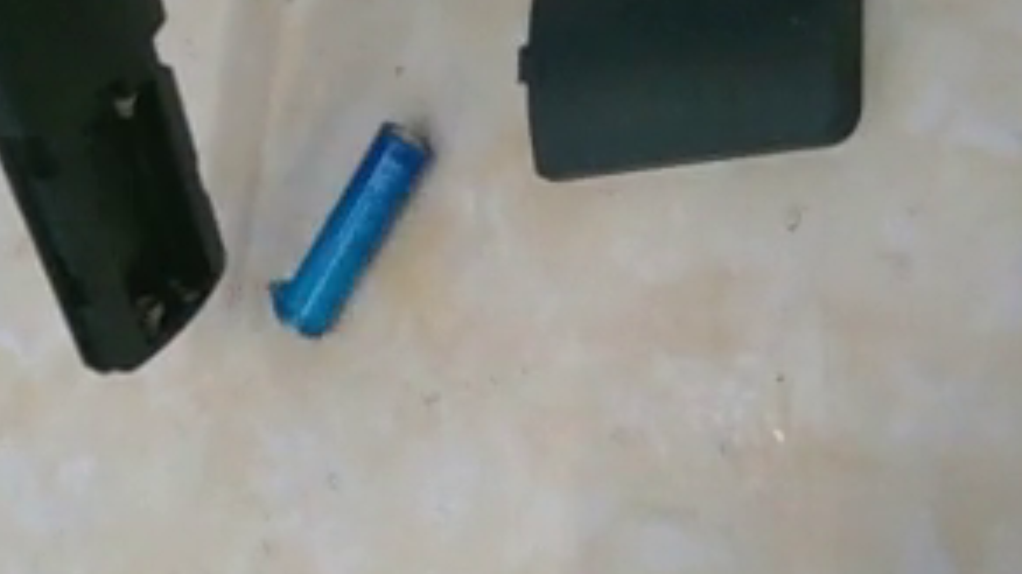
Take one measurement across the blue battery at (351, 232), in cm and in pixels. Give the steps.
True size ~ 4.3 cm
Endpoints: (291, 323), (417, 134)
Apparent size = sqrt((417 - 291)**2 + (323 - 134)**2) = 227 px
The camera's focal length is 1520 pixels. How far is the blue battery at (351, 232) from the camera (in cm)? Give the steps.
Distance from the camera = focal length * true size / apparent size = 1520 * 4.3 / 227 = 28.8 cm
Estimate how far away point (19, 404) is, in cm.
35.2
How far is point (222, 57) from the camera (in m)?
0.309
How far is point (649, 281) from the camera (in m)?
0.242
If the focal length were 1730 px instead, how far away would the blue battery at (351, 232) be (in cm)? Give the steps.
Distance from the camera = focal length * true size / apparent size = 1730 * 4.3 / 227 = 32.8 cm
